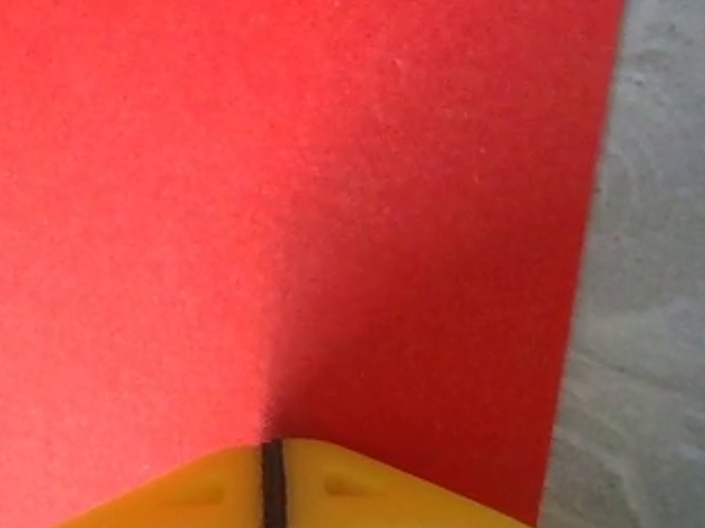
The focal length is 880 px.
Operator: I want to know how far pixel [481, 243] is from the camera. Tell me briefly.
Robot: It's 0.078 m away.
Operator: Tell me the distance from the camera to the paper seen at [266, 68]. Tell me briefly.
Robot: I'd say 0.079 m.
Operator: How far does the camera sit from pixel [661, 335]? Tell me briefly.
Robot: About 0.076 m.
